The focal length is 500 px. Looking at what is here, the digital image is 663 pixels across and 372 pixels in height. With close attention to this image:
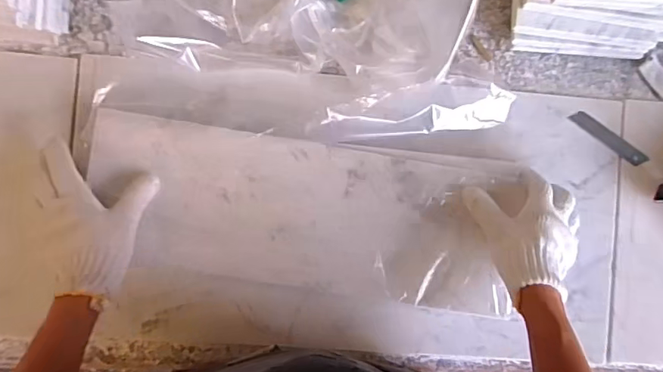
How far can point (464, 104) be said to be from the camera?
0.536m

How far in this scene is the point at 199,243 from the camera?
521 millimetres

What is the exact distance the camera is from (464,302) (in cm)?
53.3

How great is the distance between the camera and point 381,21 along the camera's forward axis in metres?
0.539

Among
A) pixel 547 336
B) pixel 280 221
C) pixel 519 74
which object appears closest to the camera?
pixel 547 336

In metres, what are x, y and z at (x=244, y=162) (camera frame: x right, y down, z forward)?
(-0.091, -0.025, 0.516)

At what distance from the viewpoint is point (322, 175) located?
526 mm

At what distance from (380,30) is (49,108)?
1.197ft

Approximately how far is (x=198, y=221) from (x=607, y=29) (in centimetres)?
47.1

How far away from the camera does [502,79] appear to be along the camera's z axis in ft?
1.896

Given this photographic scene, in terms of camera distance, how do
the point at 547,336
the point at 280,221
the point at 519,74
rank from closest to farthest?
the point at 547,336 → the point at 280,221 → the point at 519,74

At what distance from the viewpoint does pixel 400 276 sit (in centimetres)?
53.1

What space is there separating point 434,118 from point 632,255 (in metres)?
0.281

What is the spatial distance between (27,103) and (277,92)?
262 millimetres

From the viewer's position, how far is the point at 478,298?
53.4 cm

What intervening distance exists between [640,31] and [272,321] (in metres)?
0.495

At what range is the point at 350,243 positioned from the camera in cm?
53.1

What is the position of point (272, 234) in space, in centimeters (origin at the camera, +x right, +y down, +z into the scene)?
(-6.2, 5.1, 52.4)

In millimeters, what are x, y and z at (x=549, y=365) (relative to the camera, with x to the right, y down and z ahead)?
(189, 156, 433)

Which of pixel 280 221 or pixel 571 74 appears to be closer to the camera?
pixel 280 221

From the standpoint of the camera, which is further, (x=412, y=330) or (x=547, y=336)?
(x=412, y=330)

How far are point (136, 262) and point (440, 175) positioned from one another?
326mm
